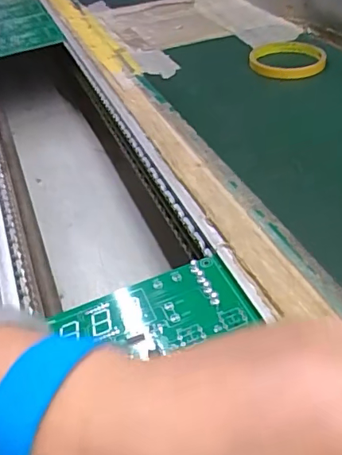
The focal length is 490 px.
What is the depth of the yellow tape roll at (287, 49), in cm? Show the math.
Opposite edges: (248, 60), (326, 60)
Physical size: about 8.5 cm
Size in pixels = 326 - 248 = 78 px
Distance = focal length * physical size / size in pixels = 490 * 8.5 / 78 = 53.4 cm
